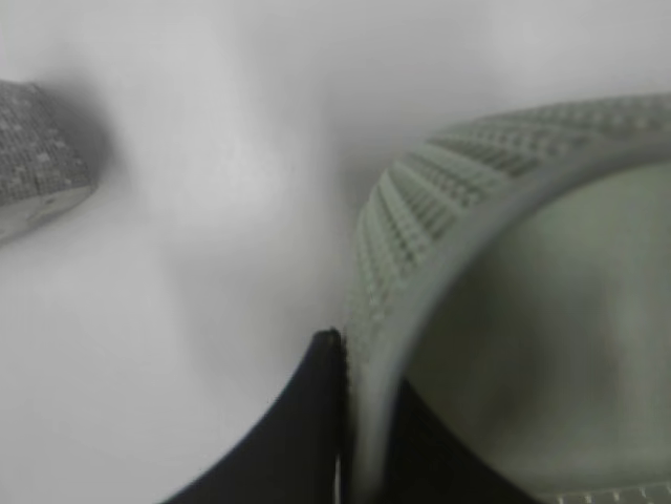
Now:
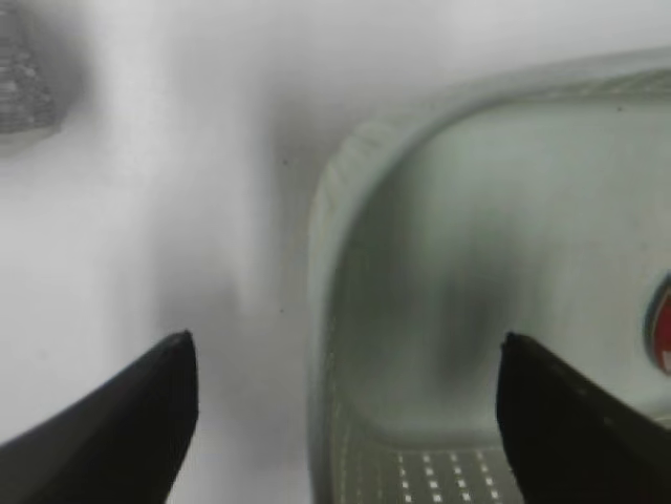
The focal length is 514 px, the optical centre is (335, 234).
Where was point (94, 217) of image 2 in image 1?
[143, 254]
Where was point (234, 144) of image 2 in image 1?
[241, 161]
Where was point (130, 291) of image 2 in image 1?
[188, 312]
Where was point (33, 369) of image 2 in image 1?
[125, 398]
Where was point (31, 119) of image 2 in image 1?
[69, 181]
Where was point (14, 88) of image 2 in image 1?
[47, 158]
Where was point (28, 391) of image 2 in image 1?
[126, 418]
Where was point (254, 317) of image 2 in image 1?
[300, 313]
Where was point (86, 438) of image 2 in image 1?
on the gripper
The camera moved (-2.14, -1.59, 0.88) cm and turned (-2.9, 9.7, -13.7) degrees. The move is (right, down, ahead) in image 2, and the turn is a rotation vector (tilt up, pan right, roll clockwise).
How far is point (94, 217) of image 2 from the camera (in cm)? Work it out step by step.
In image 1: (143, 254)
Lens distortion: small
Corrected for the turn = (143, 254) rotated by (2.9, -9.7, 13.7) degrees = (40, 168)
Shift in x = 40 - 94 = -54 px
Pixels from centre = 40 - 335 = -295 px
Depth = (focal length * move right - pixels from centre * move ahead) / shift = (514 * (-2.14) - (-295) * 0.88) / (-54) = (-1099.96 - (-259.6)) / (-54) = -840.36 / (-54) = 15.6 cm
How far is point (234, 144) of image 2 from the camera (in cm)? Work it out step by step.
In image 1: (241, 161)
Lens distortion: small
Corrected for the turn = (241, 161) rotated by (2.9, -9.7, 13.7) degrees = (171, 99)
Shift in x = 171 - 234 = -63 px
Pixels from centre = 171 - 335 = -164 px
Depth = (focal length * move right - pixels from centre * move ahead) / shift = (514 * (-2.14) - (-164) * 0.88) / (-63) = (-1099.96 - (-144.32)) / (-63) = -955.64 / (-63) = 15.2 cm
